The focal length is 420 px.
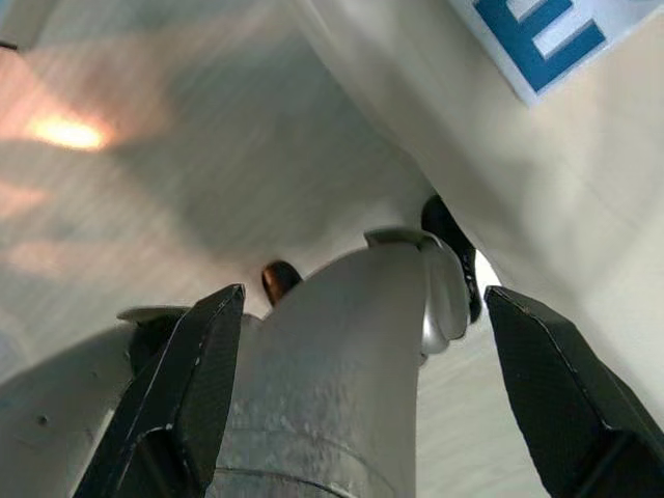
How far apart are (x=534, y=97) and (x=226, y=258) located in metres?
0.613

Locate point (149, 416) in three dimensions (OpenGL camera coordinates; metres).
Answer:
(-0.030, -0.028, -0.067)

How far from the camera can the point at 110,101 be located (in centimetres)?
71.9

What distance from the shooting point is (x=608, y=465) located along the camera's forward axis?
6.8cm

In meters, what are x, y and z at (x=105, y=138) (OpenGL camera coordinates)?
(-0.401, 0.182, -0.735)

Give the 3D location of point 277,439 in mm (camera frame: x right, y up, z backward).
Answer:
(-16, -58, -121)

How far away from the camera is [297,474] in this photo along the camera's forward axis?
4.45 inches

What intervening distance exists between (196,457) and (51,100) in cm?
89.0

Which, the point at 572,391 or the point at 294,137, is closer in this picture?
the point at 572,391

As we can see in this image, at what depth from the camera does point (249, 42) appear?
62.6 centimetres

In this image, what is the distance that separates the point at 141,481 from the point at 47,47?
914mm

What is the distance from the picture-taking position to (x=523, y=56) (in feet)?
0.411

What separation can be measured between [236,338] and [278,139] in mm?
562

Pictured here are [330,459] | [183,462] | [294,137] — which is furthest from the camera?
[294,137]

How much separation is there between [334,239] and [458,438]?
14.60 inches

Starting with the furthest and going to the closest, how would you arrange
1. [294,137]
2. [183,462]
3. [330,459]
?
[294,137], [330,459], [183,462]

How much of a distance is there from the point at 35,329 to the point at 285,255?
0.598 meters

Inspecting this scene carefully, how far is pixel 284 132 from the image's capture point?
2.069 ft

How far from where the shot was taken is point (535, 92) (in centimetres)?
12.8

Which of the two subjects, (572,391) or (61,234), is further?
(61,234)

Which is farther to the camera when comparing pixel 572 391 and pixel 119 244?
pixel 119 244

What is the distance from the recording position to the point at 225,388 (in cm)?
9.2

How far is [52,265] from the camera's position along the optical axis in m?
0.821
